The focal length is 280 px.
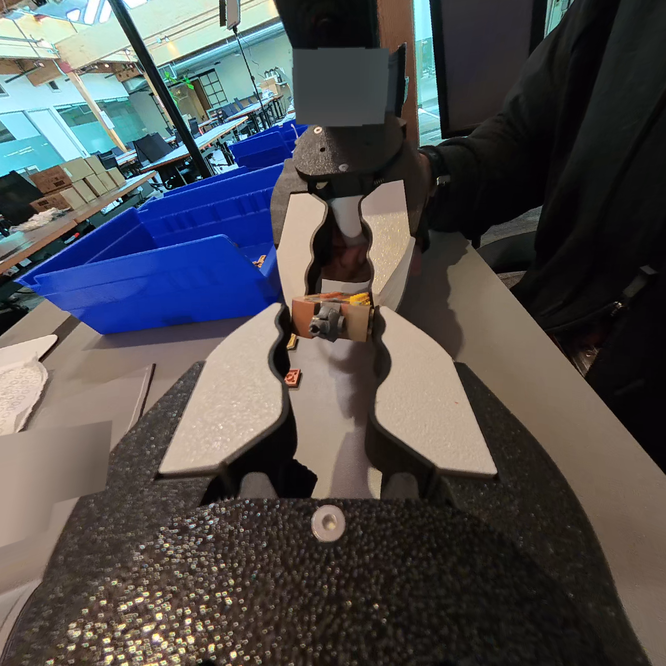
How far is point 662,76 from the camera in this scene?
0.488 ft

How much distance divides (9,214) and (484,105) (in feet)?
10.26

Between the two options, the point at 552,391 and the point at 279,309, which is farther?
the point at 552,391

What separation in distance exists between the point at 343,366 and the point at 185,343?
19.8 centimetres

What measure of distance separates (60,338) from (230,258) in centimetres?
36.0

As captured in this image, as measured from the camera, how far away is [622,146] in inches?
6.87

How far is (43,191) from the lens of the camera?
7.090 feet

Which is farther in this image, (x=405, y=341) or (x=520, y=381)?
(x=520, y=381)

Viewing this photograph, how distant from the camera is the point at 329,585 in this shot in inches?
1.65

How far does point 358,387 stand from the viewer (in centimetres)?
21.6

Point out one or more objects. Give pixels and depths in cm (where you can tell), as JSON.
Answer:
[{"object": "small brown plate", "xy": [292, 378]}, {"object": "model", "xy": [353, 321], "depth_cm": 12.4}]

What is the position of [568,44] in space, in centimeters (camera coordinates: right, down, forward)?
(19.9, -24.5, 23.7)

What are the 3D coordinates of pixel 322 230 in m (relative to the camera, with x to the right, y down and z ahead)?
(-0.006, -0.064, 0.174)

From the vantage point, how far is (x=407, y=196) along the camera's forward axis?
0.536 feet

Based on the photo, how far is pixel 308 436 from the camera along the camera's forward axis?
197mm

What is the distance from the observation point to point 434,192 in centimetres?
29.2

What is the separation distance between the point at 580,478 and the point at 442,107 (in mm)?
947

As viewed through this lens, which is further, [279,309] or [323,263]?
[323,263]
